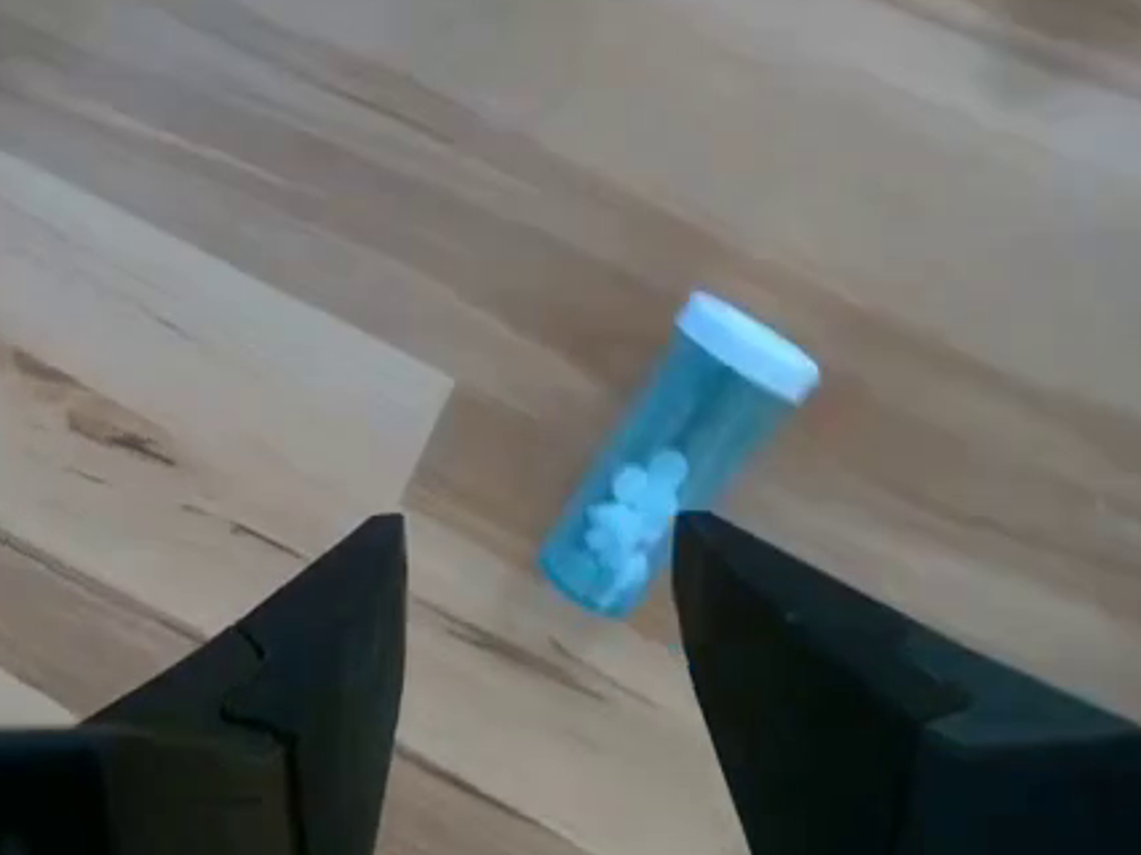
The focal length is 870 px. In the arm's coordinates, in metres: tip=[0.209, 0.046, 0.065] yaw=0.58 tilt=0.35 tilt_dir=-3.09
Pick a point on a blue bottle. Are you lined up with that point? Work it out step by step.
Blue bottle: pixel (669, 460)
Going straight down, the gripper lands at: (629, 424)
Gap right in the image ~ 0.008 m
Gap up in the image ~ -0.006 m
Image right, in the arm's axes = (cos(yaw), sin(yaw)) = (cos(0.58), sin(0.58)) = (0.836, 0.548)
Image up, in the arm's axes = (-sin(yaw), cos(yaw)) = (-0.548, 0.836)
Move = gap right * image right + gap up * image up = 0.008 * (0.836, 0.548) + (-0.006) * (-0.548, 0.836) = (0.010, -0.001) m
Target = tip + move = (0.209, 0.046) + (0.010, -0.001) = (0.219, 0.045) m
Distance to move = sqrt(0.010**2 + (-0.001)**2) = 0.010 m
Lined up (within 0.02 m)? 0.010 < 0.02, so yes
